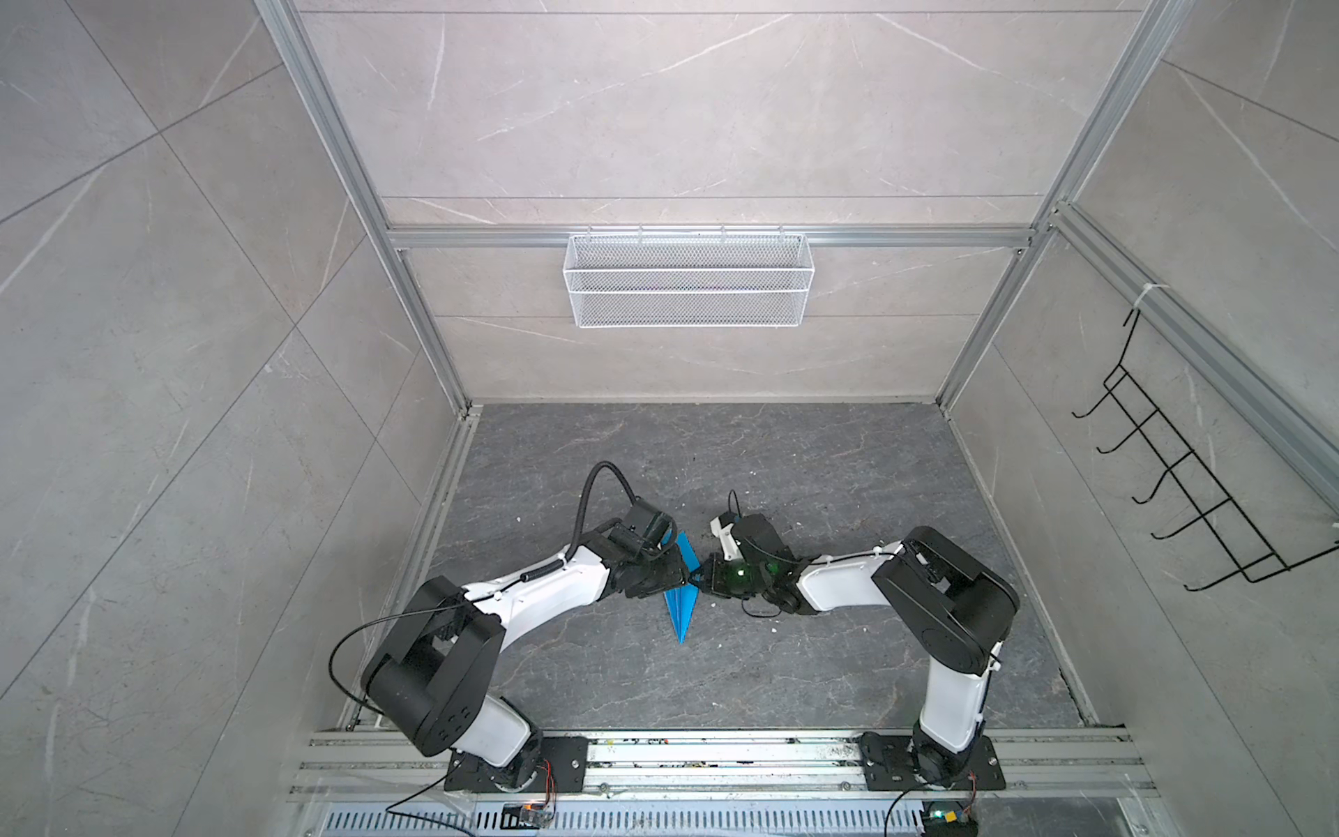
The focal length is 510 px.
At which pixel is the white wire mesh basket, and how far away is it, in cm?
(634, 287), 103.0 cm
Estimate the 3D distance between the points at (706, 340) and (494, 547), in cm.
62.4
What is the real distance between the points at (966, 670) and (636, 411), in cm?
87.3
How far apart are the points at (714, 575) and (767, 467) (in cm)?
35.2
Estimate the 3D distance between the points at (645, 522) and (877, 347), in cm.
75.5
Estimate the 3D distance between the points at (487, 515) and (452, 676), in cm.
63.8
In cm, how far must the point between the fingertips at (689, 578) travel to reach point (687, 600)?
4.2
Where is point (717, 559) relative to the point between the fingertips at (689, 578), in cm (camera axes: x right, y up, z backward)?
4.5, 5.3, 8.4
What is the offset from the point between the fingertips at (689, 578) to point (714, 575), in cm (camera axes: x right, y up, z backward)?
4.0, 3.2, 9.9
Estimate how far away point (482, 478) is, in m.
1.09
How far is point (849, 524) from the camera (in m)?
1.02
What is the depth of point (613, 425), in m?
1.19
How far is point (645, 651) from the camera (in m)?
0.86
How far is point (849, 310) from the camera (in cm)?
109.0
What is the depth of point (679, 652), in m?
0.86
